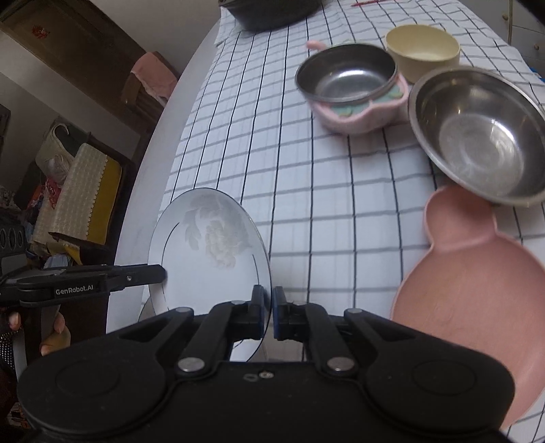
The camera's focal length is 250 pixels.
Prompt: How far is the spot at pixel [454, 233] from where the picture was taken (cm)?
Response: The depth of the spot at pixel [454, 233] is 18.2 centimetres.

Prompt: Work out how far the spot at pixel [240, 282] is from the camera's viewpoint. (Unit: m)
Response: In this image, the depth of the spot at pixel [240, 282] is roughly 0.168 metres.

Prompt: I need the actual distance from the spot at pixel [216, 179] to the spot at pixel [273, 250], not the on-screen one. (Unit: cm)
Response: In the real scene, the spot at pixel [216, 179] and the spot at pixel [273, 250] are separated by 15.1 centimetres, point to point.

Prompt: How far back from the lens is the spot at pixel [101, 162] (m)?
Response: From the viewpoint of this photo, the spot at pixel [101, 162] is 1.560 metres away.

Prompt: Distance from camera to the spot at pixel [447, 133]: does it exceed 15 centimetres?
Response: yes

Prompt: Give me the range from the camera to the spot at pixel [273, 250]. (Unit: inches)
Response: Relative to the camera, the spot at pixel [273, 250] sits at a depth of 11.0 inches.

